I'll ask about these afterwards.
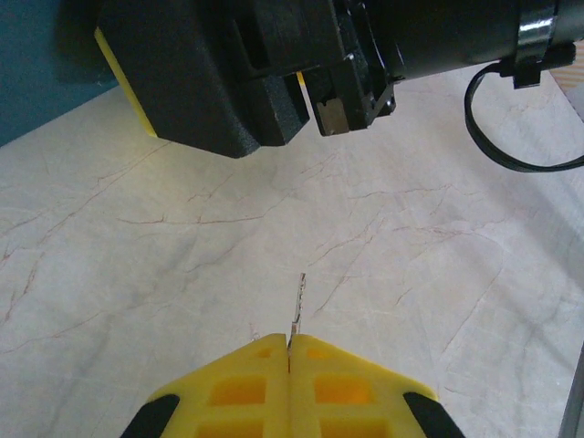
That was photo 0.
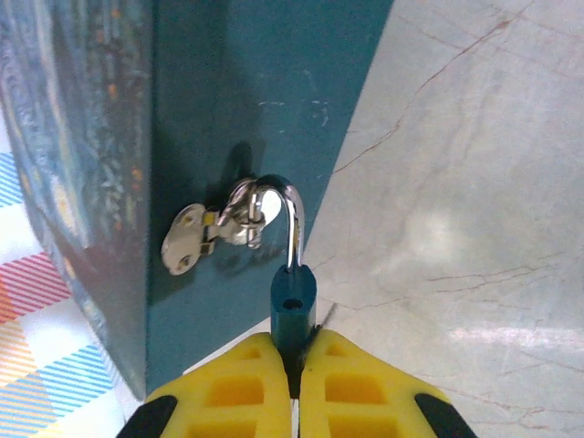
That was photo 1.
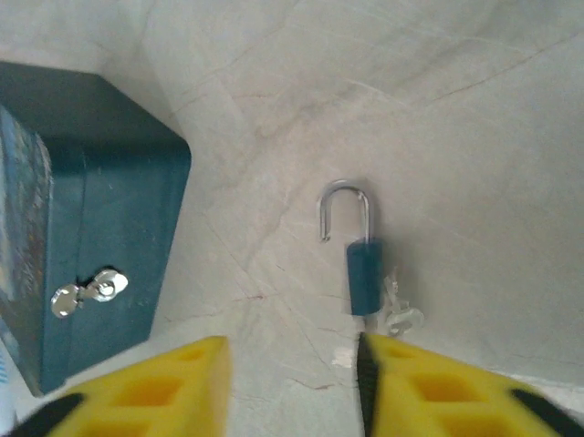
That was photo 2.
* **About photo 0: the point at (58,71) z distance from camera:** 0.12 meters
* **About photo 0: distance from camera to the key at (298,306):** 0.16 meters
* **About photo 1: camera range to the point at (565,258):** 0.09 meters
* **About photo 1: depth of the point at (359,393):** 0.07 meters
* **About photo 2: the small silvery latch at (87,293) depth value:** 0.20 meters
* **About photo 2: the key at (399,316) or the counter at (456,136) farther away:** The key
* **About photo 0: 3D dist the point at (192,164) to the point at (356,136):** 0.11 meters
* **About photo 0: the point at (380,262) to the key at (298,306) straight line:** 0.06 meters
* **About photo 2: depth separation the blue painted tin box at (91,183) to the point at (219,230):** 0.04 meters
